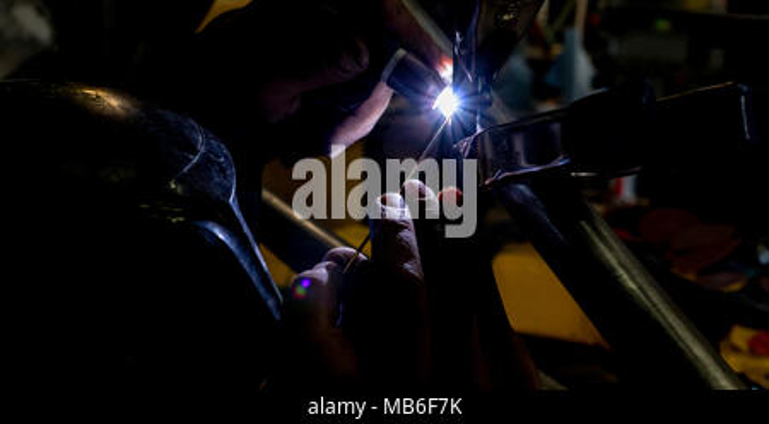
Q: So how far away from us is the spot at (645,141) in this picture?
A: 33.6 cm
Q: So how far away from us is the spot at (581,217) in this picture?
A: 44.1 cm
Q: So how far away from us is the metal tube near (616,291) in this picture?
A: 42.0 cm
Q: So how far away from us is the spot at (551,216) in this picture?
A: 44.9 cm
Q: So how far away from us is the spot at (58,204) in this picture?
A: 48.2 cm
